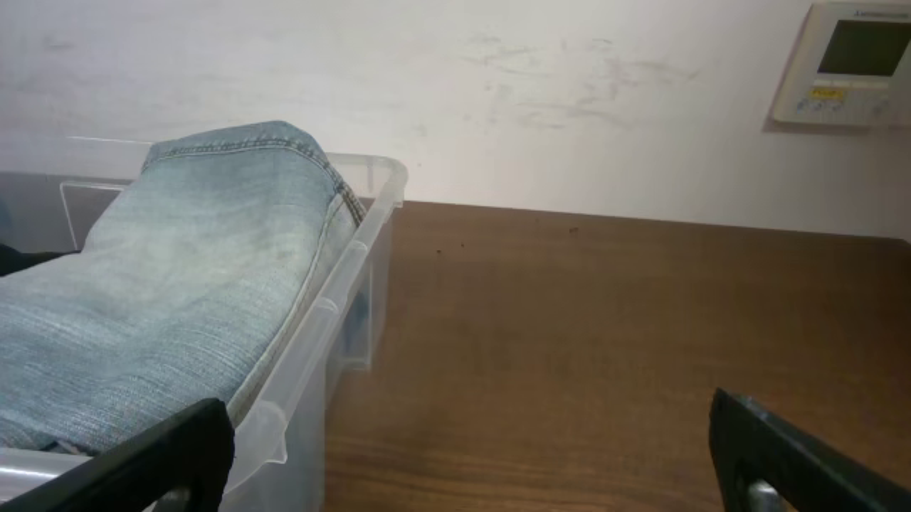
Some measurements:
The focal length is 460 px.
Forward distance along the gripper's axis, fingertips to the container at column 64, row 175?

approximately 292 mm

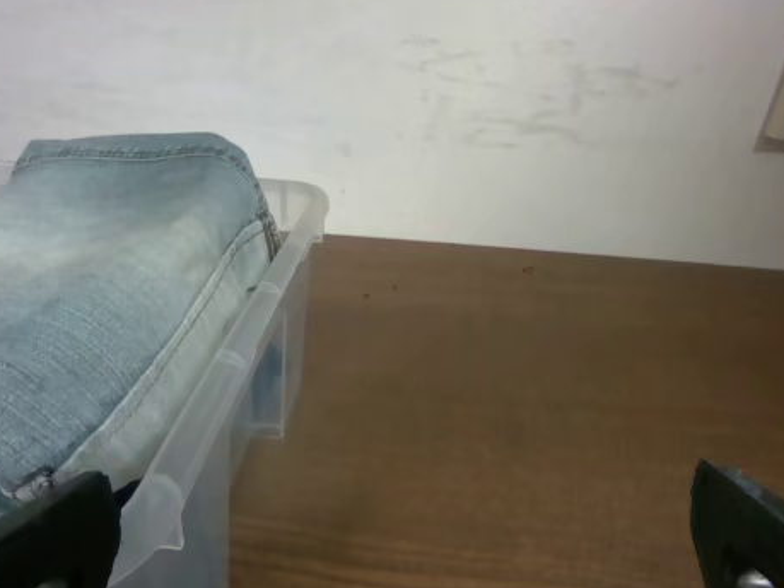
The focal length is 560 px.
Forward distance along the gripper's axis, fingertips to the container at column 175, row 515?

approximately 30 mm

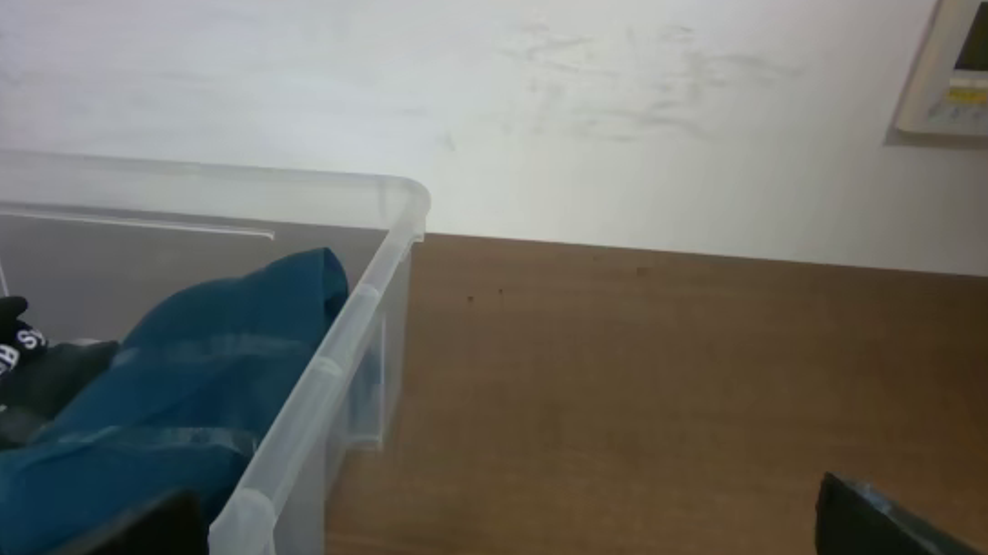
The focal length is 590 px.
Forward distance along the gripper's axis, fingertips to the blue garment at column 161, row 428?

approximately 133 mm

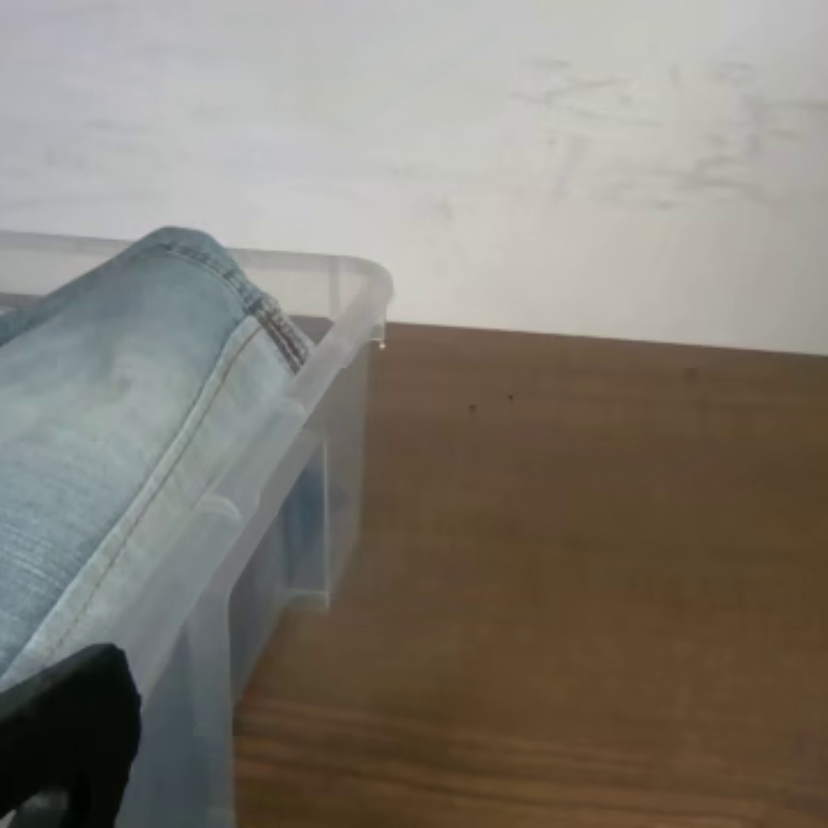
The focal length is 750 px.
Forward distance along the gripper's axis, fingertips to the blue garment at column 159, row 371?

approximately 153 mm

